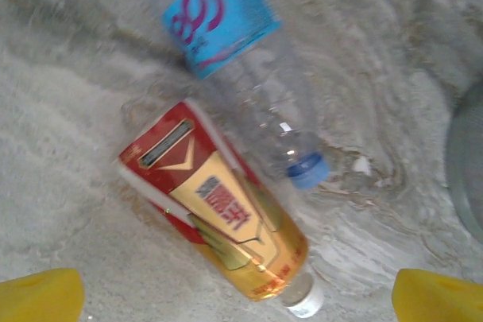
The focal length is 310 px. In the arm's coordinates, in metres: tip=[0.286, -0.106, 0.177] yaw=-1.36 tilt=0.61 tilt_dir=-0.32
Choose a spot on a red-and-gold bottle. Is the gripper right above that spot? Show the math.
Red-and-gold bottle: pixel (221, 216)
Spot straight below the gripper: (178, 236)
Offset right in the image ≈ 0.023 m
Offset up in the image ≈ 0.013 m
Image right, in the arm's axes = (cos(yaw), sin(yaw)) = (cos(-1.36), sin(-1.36)) = (0.209, -0.978)
Image up, in the arm's axes = (-sin(yaw), cos(yaw)) = (0.978, 0.209)
Move = offset right * image right + offset up * image up = 0.023 * (0.209, -0.978) + 0.013 * (0.978, 0.209) = (0.018, -0.020) m
New position = tip + move = (0.286, -0.106) + (0.018, -0.020) = (0.304, -0.126) m
Distance to move = sqrt(0.018^2 + (-0.020)^2) = 0.027 m
Lined up (within 0.02 m)? 0.027 >= 0.02, so no
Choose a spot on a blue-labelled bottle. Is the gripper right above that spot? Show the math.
Blue-labelled bottle: pixel (245, 65)
Spot straight below the gripper: (178, 236)
Offset right in the image ≈ 0.040 m
Offset up in the image ≈ 0.110 m
Image right, in the arm's axes = (cos(yaw), sin(yaw)) = (cos(-1.36), sin(-1.36)) = (0.209, -0.978)
Image up, in the arm's axes = (-sin(yaw), cos(yaw)) = (0.978, 0.209)
Move = offset right * image right + offset up * image up = 0.040 * (0.209, -0.978) + 0.110 * (0.978, 0.209) = (0.116, -0.016) m
New position = tip + move = (0.286, -0.106) + (0.116, -0.016) = (0.402, -0.122) m
Distance to move = sqrt(0.116^2 + (-0.016)^2) = 0.117 m
Lined up (within 0.02 m)? 0.117 >= 0.02, so no
